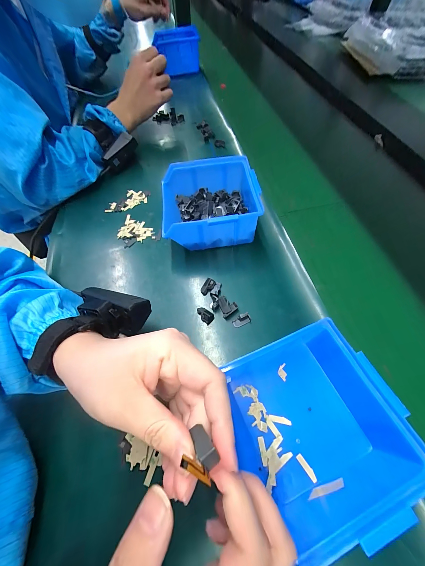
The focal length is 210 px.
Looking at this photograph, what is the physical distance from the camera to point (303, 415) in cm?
20.8

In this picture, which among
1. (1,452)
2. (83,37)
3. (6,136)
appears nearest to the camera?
(1,452)

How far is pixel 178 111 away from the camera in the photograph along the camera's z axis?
513 millimetres

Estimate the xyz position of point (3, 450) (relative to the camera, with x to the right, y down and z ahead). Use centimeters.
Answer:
(-17.0, 13.6, 17.3)

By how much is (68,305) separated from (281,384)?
0.776ft

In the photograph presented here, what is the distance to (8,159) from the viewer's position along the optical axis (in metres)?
0.311

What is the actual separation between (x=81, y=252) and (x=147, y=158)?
25.5 centimetres

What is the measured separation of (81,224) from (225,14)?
213.2 centimetres

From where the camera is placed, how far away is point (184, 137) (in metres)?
0.496

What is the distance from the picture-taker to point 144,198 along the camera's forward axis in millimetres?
381

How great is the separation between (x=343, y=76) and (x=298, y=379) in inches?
44.79

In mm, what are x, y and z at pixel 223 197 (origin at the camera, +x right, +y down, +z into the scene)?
(19, -141, 349)

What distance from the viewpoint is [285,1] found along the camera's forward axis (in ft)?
4.412

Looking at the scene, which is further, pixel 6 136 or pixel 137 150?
pixel 137 150

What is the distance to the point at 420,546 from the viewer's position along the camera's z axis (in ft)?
0.563

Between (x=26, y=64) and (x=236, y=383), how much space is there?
65.4cm

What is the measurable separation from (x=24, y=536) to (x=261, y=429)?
20.4 centimetres

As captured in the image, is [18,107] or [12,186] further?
[12,186]

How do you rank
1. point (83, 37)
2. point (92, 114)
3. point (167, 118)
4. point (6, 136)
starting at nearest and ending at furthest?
point (6, 136)
point (92, 114)
point (167, 118)
point (83, 37)

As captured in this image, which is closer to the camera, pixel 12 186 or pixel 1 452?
pixel 1 452

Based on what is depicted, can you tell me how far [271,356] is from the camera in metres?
0.234

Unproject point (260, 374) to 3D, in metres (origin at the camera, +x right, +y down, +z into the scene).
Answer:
(0.051, 0.098, 0.228)

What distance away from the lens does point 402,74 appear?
62.0cm
